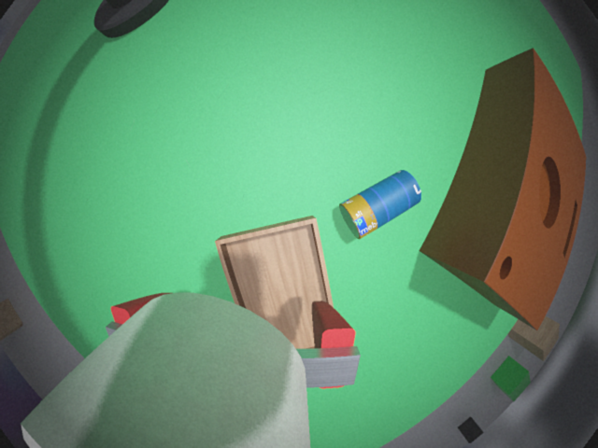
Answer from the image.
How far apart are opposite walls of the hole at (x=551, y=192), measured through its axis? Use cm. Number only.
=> 5.5
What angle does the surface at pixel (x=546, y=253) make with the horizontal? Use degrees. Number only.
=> 0
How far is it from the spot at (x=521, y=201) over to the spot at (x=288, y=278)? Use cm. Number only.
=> 16.4
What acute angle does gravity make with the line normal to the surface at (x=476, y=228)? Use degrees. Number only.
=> 90
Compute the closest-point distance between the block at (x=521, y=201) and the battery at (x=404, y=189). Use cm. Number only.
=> 3.2
